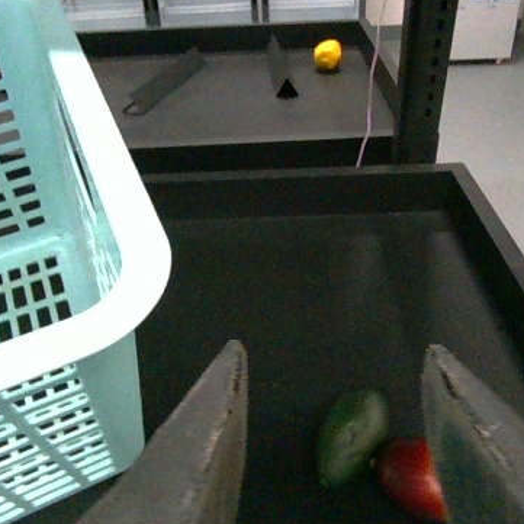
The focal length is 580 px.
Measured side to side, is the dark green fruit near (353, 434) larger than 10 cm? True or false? False.
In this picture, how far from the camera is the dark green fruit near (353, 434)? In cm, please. 49.9 cm.
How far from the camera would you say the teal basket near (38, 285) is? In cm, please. 43.1 cm.
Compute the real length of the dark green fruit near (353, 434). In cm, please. 9.0 cm.
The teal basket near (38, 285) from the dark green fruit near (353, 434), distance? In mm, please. 287 mm.
